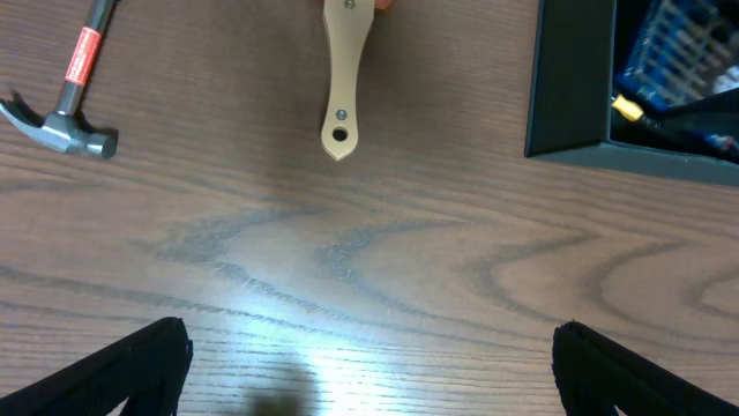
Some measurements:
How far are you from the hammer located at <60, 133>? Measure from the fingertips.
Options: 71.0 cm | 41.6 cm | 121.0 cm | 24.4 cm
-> 24.4 cm
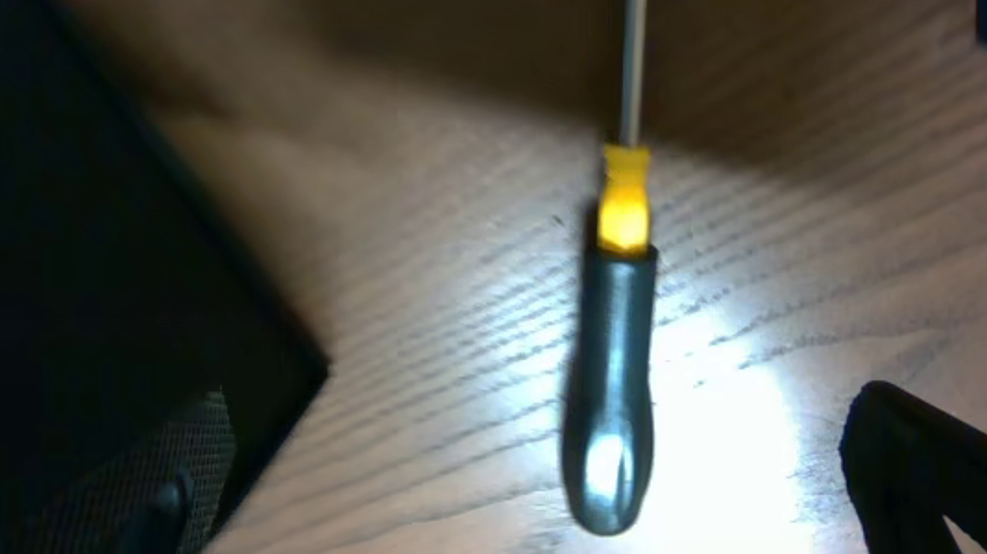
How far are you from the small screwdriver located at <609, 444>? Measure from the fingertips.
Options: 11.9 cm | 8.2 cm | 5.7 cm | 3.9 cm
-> 5.7 cm
